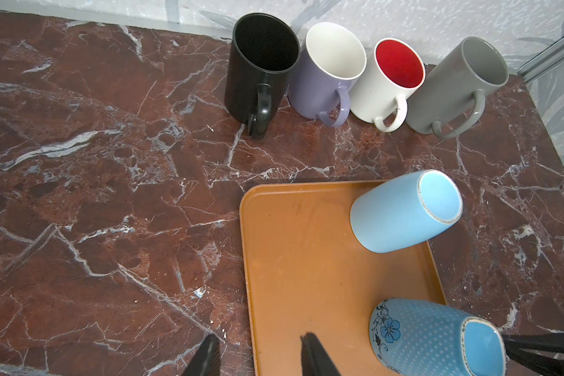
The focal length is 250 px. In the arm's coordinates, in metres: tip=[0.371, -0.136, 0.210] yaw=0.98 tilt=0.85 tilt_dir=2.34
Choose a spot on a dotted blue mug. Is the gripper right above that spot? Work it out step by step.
Dotted blue mug: at (421, 339)
Going straight down, the gripper lands at: (216, 321)
Error right in the picture ≈ 0.199 m
Error up in the picture ≈ -0.016 m
Picture right, in the arm's axes = (cos(yaw), sin(yaw)) = (cos(0.98), sin(0.98)) = (0.557, 0.830)
Picture up, in the arm's axes = (-sin(yaw), cos(yaw)) = (-0.830, 0.557)
Move = error right · picture right + error up · picture up = 0.199 · (0.557, 0.830) + (-0.016) · (-0.830, 0.557) = (0.124, 0.156) m
Target = tip + move = (0.371, -0.136) + (0.124, 0.156) = (0.495, 0.020) m
Distance to move = √(0.124² + 0.156²) = 0.199 m
Lined up (within 0.02 m)? 0.199 ≥ 0.02, so no
